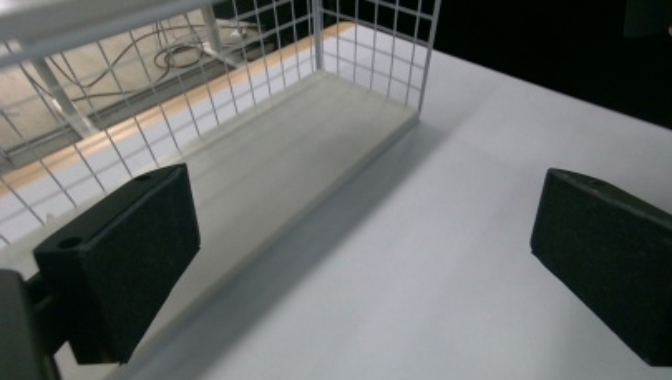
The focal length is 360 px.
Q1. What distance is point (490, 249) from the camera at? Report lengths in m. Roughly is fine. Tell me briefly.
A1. The image puts point (490, 249) at a depth of 0.29 meters.

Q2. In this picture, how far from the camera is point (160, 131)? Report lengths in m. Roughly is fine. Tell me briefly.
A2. In camera coordinates, point (160, 131) has a depth of 0.40 meters.

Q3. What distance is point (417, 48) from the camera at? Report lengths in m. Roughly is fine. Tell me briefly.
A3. Measured from the camera, point (417, 48) is 0.54 meters away.

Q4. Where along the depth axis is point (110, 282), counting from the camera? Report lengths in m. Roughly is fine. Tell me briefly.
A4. Point (110, 282) appears at a camera distance of 0.06 meters.

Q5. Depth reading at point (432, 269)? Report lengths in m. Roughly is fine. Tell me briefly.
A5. The depth of point (432, 269) is 0.28 meters.

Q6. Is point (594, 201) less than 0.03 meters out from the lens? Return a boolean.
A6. false

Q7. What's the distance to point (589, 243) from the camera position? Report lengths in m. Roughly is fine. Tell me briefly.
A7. Point (589, 243) has a depth from the camera of 0.08 meters.

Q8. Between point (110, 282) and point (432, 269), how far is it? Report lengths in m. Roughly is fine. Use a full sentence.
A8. In the real scene, point (432, 269) and point (110, 282) are separated by 0.25 meters, point to point.

